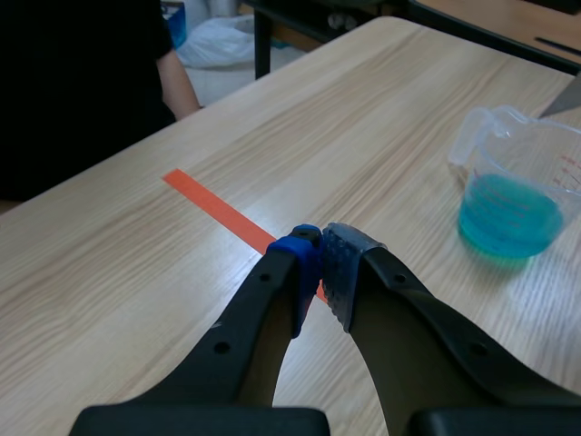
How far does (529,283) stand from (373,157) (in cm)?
18.7

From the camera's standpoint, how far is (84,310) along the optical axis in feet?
0.85

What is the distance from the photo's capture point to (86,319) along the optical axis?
25.4 centimetres

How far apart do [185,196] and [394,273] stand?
0.927ft

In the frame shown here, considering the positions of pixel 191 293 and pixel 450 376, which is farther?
pixel 191 293

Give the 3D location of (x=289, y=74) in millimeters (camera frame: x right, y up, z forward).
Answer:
(-6, 208, 487)

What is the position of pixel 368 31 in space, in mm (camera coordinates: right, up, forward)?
(124, 326, 593)

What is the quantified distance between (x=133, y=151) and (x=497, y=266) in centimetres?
36.5

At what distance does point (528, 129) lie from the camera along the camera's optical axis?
29.3 cm

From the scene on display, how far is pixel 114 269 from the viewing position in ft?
0.92

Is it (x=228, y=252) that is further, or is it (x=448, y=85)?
(x=448, y=85)

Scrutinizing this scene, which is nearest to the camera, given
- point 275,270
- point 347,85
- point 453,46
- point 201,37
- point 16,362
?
point 275,270

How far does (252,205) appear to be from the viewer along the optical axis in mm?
331

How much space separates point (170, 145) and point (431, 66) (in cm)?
39.4

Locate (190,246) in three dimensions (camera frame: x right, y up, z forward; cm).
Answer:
(-8.7, -1.8, 29.9)

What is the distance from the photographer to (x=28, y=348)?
0.24 m

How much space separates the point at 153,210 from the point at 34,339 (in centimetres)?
13.2

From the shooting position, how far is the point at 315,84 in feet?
1.56

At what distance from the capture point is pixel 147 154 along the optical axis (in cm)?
36.9

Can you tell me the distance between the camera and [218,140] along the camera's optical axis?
0.39 meters

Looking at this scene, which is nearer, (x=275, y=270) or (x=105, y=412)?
(x=105, y=412)

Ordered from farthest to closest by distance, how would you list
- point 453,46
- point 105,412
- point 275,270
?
point 453,46 > point 275,270 > point 105,412

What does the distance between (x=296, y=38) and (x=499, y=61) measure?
943 mm
